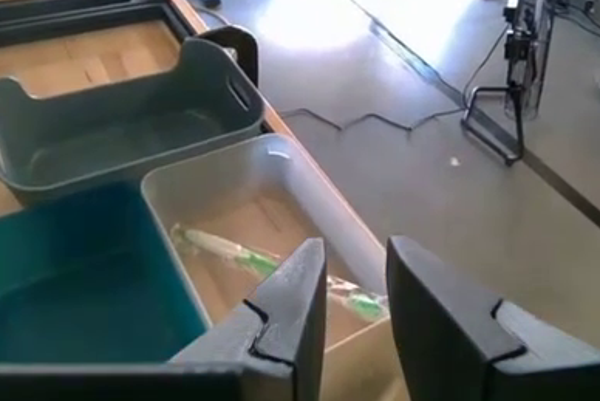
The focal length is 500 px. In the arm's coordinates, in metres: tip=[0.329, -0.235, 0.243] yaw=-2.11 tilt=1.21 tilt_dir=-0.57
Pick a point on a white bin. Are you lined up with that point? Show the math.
White bin: at (259, 239)
Spot straight below the gripper: below the image
Offset right in the image ≈ -0.036 m
Offset up in the image ≈ 0.202 m
Image right, in the arm's axes = (cos(yaw), sin(yaw)) = (cos(-2.11), sin(-2.11)) = (-0.513, -0.858)
Image up, in the arm's axes = (-sin(yaw), cos(yaw)) = (0.858, -0.513)
Move = offset right × image right + offset up × image up = -0.036 × (-0.513, -0.858) + 0.202 × (0.858, -0.513) = (0.192, -0.073) m
Goal = tip + move = (0.329, -0.235) + (0.192, -0.073) = (0.521, -0.308) m
Length of the move = √(0.192² + (-0.073)²) = 0.205 m
Lined up (within 0.02 m)? 0.205 ≥ 0.02, so no
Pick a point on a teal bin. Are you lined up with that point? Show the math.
Teal bin: at (65, 285)
Spot straight below the gripper: below the image
Offset right in the image ≈ -0.174 m
Offset up in the image ≈ 0.148 m
Image right, in the arm's axes = (cos(yaw), sin(yaw)) = (cos(-2.11), sin(-2.11)) = (-0.513, -0.858)
Image up, in the arm's axes = (-sin(yaw), cos(yaw)) = (0.858, -0.513)
Move = offset right × image right + offset up × image up = -0.174 × (-0.513, -0.858) + 0.148 × (0.858, -0.513) = (0.216, 0.073) m
Goal = tip + move = (0.329, -0.235) + (0.216, 0.073) = (0.545, -0.162) m
Length of the move = √(0.216² + 0.073²) = 0.228 m
Lined up (within 0.02 m)? 0.228 ≥ 0.02, so no
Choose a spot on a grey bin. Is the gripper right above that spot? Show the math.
Grey bin: at (113, 130)
Spot straight below the gripper: below the image
Offset right in the image ≈ -0.186 m
Offset up in the image ≈ 0.312 m
Image right, in the arm's axes = (cos(yaw), sin(yaw)) = (cos(-2.11), sin(-2.11)) = (-0.513, -0.858)
Image up, in the arm's axes = (-sin(yaw), cos(yaw)) = (0.858, -0.513)
Move = offset right × image right + offset up × image up = -0.186 × (-0.513, -0.858) + 0.312 × (0.858, -0.513) = (0.363, 0.000) m
Goal = tip + move = (0.329, -0.235) + (0.363, 0.000) = (0.692, -0.235) m
Length of the move = √(0.363² + 0.000²) = 0.363 m
Lined up (within 0.02 m)? 0.363 ≥ 0.02, so no
